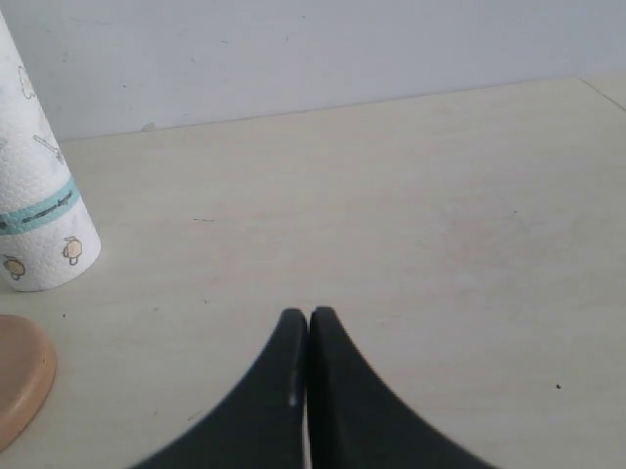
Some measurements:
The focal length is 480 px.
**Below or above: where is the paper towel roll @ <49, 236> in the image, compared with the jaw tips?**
The paper towel roll @ <49, 236> appears above the jaw tips in the image.

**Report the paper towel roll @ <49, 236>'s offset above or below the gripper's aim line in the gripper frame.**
Move the gripper 8.4 cm down.

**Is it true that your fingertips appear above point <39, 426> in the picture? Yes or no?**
Yes.

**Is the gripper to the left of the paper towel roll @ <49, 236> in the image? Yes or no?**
No.

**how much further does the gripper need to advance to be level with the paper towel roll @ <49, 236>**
I'd say 26.9 cm.

